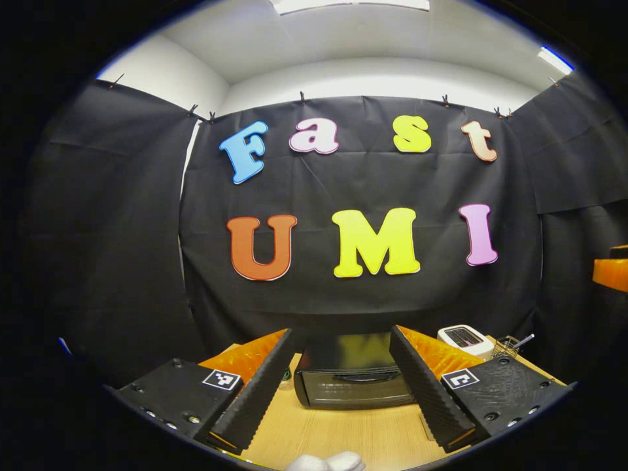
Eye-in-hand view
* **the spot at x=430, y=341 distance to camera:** 10.1 cm
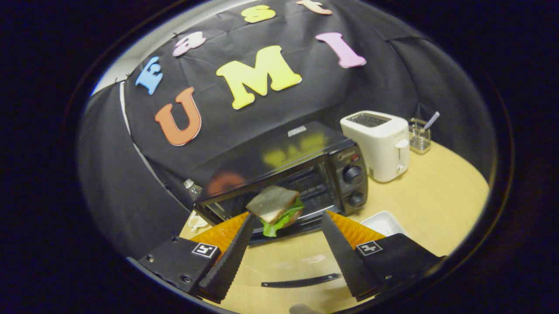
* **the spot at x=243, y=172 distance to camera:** 26.3 cm
